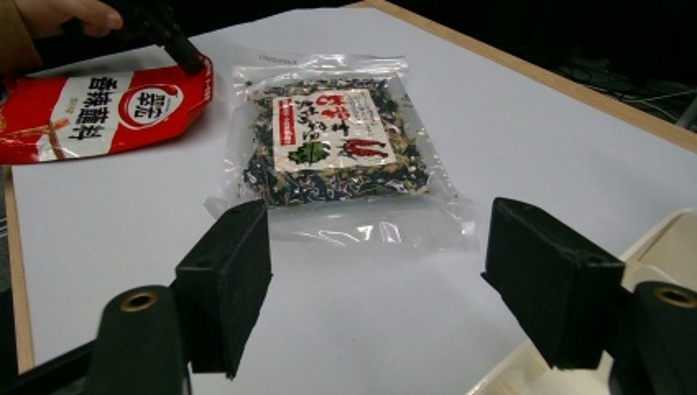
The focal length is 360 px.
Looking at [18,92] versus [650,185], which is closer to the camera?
[650,185]

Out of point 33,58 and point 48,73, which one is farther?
point 48,73

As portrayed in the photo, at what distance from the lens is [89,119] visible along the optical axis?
1.130 ft

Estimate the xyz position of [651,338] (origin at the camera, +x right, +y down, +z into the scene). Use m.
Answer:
(0.048, 0.022, 0.056)

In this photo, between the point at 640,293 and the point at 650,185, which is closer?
the point at 640,293

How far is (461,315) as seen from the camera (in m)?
0.216

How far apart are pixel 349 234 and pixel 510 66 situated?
1.167ft

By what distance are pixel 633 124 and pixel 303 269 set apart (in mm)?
384

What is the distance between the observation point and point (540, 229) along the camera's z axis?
0.079 meters

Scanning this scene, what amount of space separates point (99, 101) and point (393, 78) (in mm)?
309

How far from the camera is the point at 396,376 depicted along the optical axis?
0.634ft

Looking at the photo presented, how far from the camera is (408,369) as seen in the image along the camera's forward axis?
0.195 meters

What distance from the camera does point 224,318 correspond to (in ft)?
0.219

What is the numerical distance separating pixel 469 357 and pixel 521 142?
218 millimetres

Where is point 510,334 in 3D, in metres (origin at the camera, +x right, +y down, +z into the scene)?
(0.095, 0.079, 0.207)

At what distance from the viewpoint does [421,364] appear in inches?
7.76

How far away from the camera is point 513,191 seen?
289 millimetres
